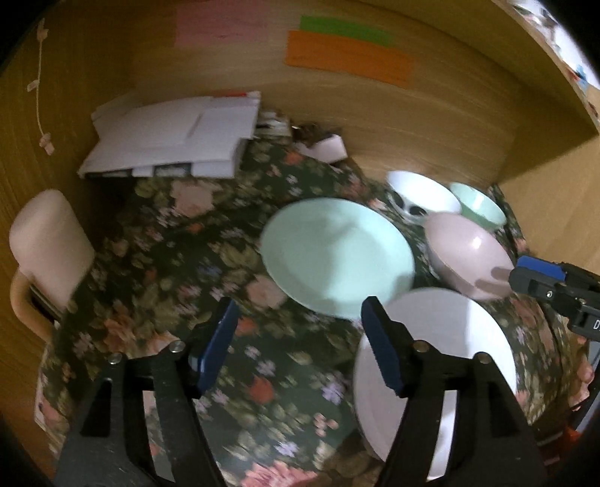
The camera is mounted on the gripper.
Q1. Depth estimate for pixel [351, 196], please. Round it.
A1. around 35 cm

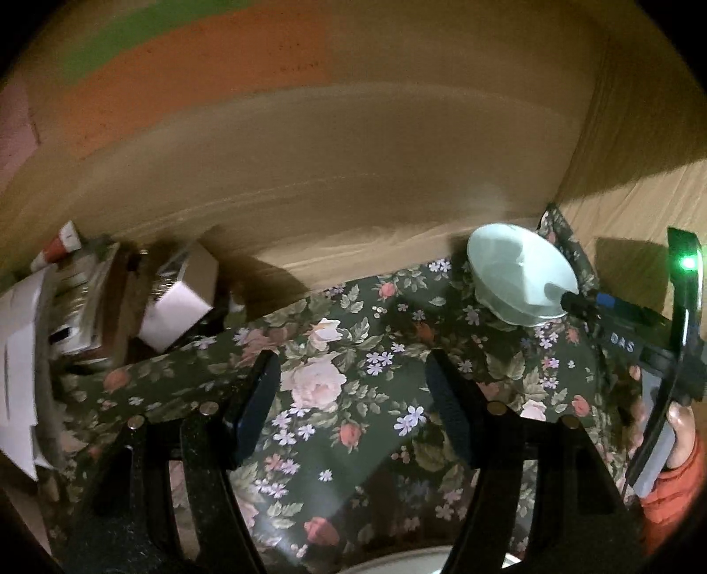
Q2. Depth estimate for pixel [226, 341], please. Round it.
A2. around 18 cm

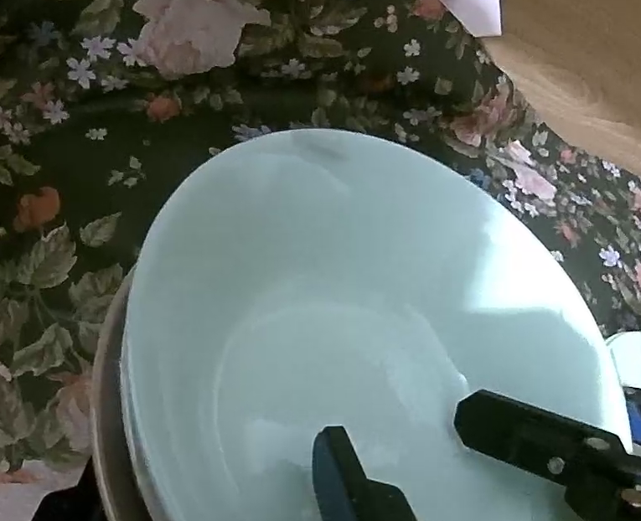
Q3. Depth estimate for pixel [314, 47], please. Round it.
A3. around 24 cm

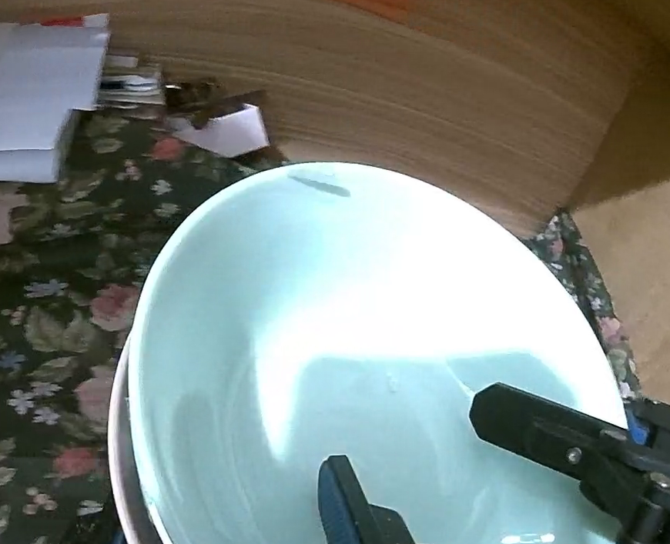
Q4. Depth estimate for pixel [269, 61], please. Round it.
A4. around 38 cm

